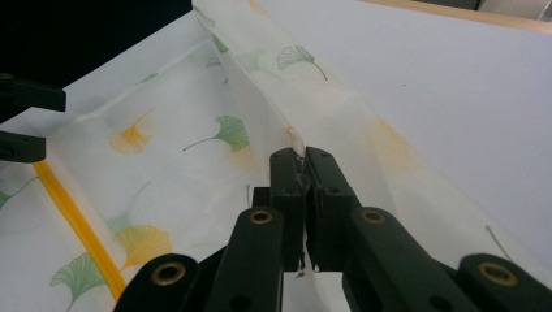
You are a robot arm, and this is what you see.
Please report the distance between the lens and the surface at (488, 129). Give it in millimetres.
About 214 millimetres.

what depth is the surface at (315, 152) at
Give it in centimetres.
About 11.3 centimetres.

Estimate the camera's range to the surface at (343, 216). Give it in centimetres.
About 7.9 centimetres.

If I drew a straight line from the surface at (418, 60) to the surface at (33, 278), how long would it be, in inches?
About 14.6 inches.

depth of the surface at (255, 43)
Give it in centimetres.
About 33.8 centimetres.

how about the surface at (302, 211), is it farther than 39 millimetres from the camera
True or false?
True.

